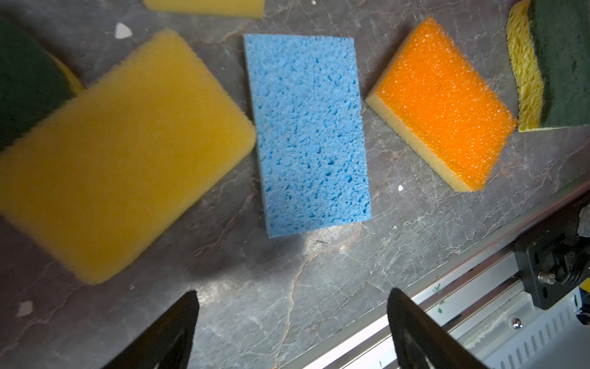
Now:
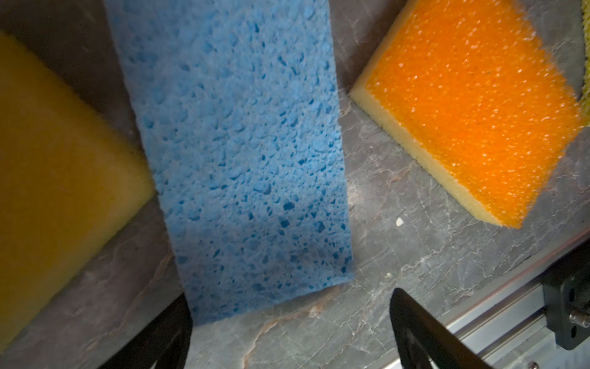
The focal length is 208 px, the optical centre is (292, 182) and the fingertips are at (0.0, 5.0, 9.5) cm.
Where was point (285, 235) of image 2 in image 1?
[328, 181]
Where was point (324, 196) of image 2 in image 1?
[352, 158]
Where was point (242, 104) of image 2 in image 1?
[308, 99]
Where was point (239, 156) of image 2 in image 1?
[304, 129]
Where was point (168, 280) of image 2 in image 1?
[250, 211]
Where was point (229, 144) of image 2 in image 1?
[299, 121]
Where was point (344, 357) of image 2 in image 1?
[365, 292]
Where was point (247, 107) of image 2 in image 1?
[310, 101]
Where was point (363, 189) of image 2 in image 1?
[375, 162]
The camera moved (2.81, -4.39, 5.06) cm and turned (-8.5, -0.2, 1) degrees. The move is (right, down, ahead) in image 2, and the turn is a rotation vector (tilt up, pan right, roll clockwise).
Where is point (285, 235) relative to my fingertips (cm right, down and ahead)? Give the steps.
Same point in image 1: (328, 181)
Lens distortion: small
Corrected for the turn = (328, 181) rotated by (8.5, 0.2, -1) degrees = (329, 149)
Disparity in y = 149 − 235 = -86 px
Pixels from centre = 149 − 182 = -33 px
Depth = (focal length × move down − pixels from centre × move ahead) ÷ disparity = (208 × (-4.39) − (-33) × 5.06) ÷ (-86) = (-913.12 − (-166.98)) ÷ (-86) = -746.14 ÷ (-86) = 8.7 cm
Right of the camera = (x − centre x) × depth ÷ focal length = (285 − 292) × 8.7 ÷ 208 = -0.3 cm
Down from the camera = (y − centre y) × depth ÷ focal length = (235 − 182) × 8.7 ÷ 208 = 2.2 cm
Offset = (right, down, depth) − fingertips = (-0.3, 2.2, 8.7) − (0.0, 5.0, 9.5) = (-0.3, -2.8, -0.8) cm
Would the fingertips close on that exact spot? no
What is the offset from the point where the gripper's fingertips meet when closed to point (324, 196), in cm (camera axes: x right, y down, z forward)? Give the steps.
Same point in image 1: (352, 158)
Lens distortion: small
Corrected for the turn = (352, 158) rotated by (8.5, 0.2, -1) degrees = (354, 125)
Disparity in y = 125 − 196 = -71 px
Pixels from centre = 125 − 182 = -57 px
Depth = (focal length × move down − pixels from centre × move ahead) ÷ disparity = (208 × (-4.39) − (-57) × 5.06) ÷ (-71) = (-913.12 − (-288.42)) ÷ (-71) = -624.7 ÷ (-71) = 8.8 cm
Right of the camera = (x − centre x) × depth ÷ focal length = (324 − 292) × 8.8 ÷ 208 = 1.4 cm
Down from the camera = (y − centre y) × depth ÷ focal length = (196 − 182) × 8.8 ÷ 208 = 0.6 cm
Offset = (right, down, depth) − fingertips = (1.4, 0.6, 8.8) − (0.0, 5.0, 9.5) = (1.4, -4.4, -0.7) cm
Would the fingertips close on that exact spot? no
